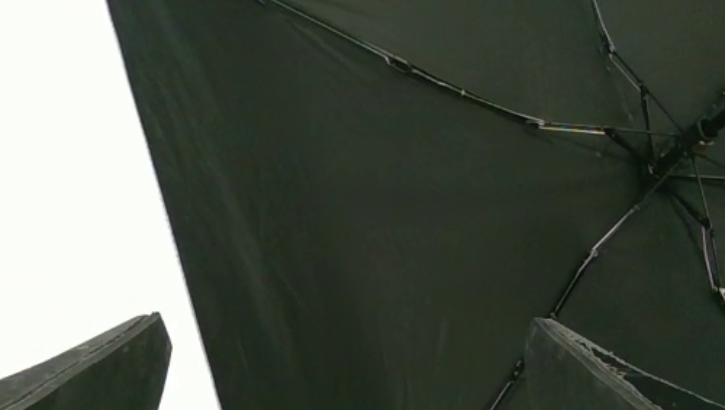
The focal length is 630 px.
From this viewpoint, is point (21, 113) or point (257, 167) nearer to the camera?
point (257, 167)

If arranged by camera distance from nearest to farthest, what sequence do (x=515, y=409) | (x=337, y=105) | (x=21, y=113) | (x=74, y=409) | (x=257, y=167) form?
(x=74, y=409) < (x=257, y=167) < (x=515, y=409) < (x=337, y=105) < (x=21, y=113)

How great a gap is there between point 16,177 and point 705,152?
549mm

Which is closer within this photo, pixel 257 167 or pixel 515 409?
pixel 257 167

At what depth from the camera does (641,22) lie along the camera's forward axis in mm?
566

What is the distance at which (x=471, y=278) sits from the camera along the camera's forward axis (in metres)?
0.431

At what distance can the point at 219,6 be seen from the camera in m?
0.391

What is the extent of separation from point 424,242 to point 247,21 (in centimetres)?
18.3

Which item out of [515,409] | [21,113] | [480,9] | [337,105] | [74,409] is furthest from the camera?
[480,9]

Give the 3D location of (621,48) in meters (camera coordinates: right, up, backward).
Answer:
(0.225, 0.135, -0.555)

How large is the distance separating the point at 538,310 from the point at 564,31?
258 millimetres

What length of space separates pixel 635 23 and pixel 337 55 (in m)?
0.286

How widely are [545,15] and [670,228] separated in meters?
0.211

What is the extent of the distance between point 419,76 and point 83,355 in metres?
0.404

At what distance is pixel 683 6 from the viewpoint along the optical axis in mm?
576

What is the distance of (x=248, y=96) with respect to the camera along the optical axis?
14.61 inches

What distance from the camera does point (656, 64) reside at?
55.2cm

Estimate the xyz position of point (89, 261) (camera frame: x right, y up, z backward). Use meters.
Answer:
(-0.199, -0.042, -0.457)

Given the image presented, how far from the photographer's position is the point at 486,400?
384 mm

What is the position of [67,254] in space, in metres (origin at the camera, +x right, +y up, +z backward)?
(-0.215, -0.036, -0.458)

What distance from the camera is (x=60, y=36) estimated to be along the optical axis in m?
0.517

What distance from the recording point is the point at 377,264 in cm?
39.7

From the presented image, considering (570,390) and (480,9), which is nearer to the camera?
(570,390)
